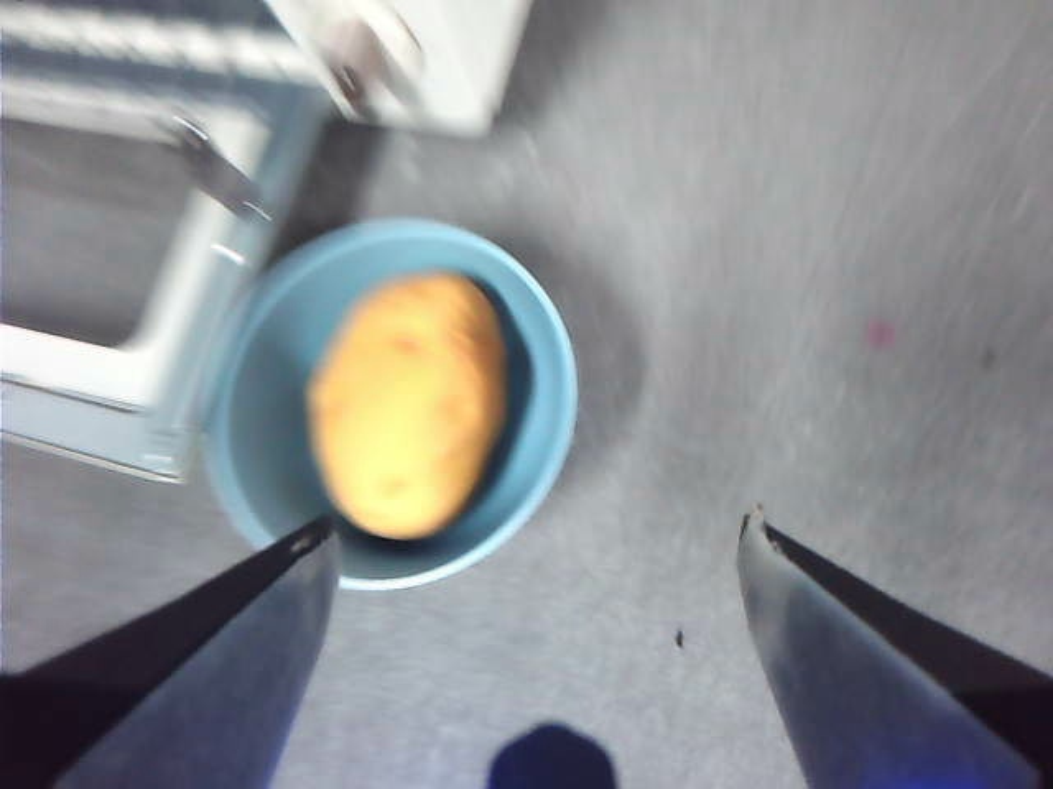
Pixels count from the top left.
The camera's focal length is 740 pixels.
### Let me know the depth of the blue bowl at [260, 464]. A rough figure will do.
0.26 metres

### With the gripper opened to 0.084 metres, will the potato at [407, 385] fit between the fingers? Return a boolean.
true

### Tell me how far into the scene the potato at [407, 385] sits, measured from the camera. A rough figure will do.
0.24 metres

